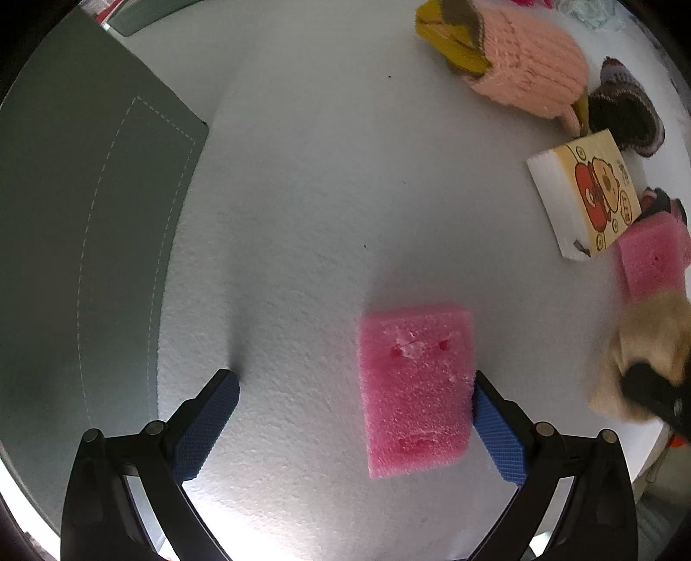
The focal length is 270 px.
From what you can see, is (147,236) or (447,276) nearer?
(147,236)

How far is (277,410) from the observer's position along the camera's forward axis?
0.124 m

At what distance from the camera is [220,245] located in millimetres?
115

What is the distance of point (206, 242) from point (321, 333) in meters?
0.071

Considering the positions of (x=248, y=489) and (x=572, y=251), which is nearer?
(x=572, y=251)

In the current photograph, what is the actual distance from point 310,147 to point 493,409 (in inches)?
5.34

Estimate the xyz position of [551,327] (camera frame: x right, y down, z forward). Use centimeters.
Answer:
(11.7, 1.9, 12.0)

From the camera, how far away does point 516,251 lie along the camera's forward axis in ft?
0.375

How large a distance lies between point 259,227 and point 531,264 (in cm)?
13.7

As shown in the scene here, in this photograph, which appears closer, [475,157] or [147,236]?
[147,236]

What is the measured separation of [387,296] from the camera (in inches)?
4.65

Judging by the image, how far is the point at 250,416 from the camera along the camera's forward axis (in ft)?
0.407

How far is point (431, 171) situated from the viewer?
110 millimetres

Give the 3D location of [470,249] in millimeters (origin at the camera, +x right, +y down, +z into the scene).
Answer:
(58, -21, 115)

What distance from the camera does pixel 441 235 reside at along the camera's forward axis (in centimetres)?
11.4

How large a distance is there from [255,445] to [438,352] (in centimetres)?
11.1

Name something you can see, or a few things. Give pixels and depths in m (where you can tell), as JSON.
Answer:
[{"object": "green mat", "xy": [82, 233]}, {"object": "pink foam sponge", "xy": [417, 389], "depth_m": 0.103}, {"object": "peach knitted hat", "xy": [525, 65]}]

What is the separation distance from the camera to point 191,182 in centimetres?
11.1
